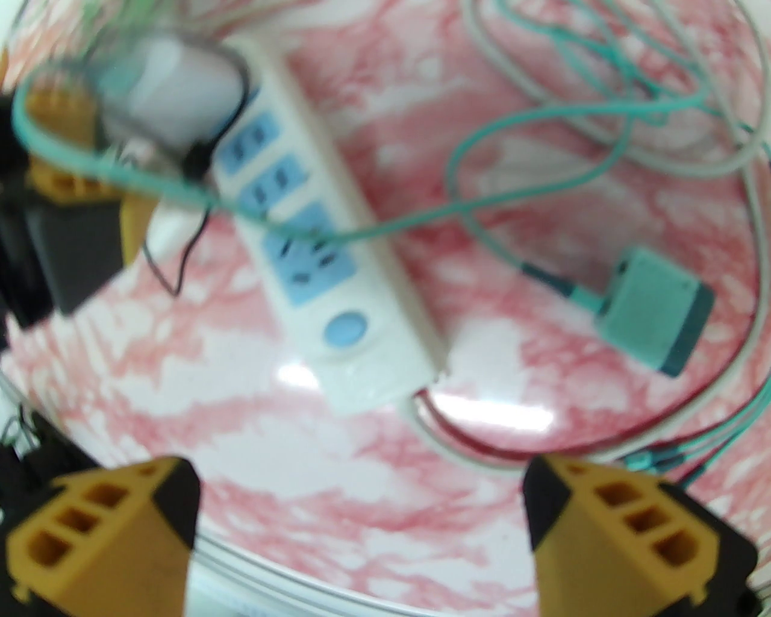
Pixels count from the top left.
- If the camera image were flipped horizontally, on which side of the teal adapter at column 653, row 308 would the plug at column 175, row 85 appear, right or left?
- Right
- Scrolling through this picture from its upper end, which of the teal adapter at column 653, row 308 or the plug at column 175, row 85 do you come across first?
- The plug
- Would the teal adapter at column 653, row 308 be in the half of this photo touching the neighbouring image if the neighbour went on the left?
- No
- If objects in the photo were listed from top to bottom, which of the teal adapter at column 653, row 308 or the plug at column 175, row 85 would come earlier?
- The plug
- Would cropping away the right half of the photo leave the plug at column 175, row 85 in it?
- Yes
